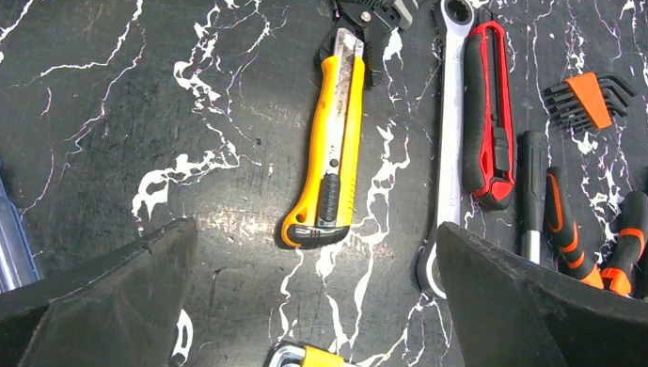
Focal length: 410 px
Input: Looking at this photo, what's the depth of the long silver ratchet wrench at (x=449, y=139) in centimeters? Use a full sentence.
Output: The depth of the long silver ratchet wrench at (x=449, y=139) is 28.7 centimetres.
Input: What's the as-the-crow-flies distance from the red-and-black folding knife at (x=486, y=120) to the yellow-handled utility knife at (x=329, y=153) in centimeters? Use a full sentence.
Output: The Euclidean distance from the red-and-black folding knife at (x=486, y=120) to the yellow-handled utility knife at (x=329, y=153) measures 12.4 centimetres.
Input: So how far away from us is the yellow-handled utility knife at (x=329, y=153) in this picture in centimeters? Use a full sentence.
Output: The camera depth at the yellow-handled utility knife at (x=329, y=153) is 24.2 centimetres.
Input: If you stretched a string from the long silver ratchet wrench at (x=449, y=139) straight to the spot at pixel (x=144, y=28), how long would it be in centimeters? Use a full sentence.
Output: The estimated distance from the spot at pixel (x=144, y=28) to the long silver ratchet wrench at (x=449, y=139) is 20.9 centimetres.
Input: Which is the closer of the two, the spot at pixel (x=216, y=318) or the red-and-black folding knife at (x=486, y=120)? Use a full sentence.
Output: Of the spot at pixel (x=216, y=318) and the red-and-black folding knife at (x=486, y=120), the lower depth value goes to the spot at pixel (x=216, y=318).
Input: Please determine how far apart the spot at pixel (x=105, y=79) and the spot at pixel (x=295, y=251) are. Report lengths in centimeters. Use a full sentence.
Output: From the spot at pixel (x=105, y=79) to the spot at pixel (x=295, y=251) it is 14.4 centimetres.
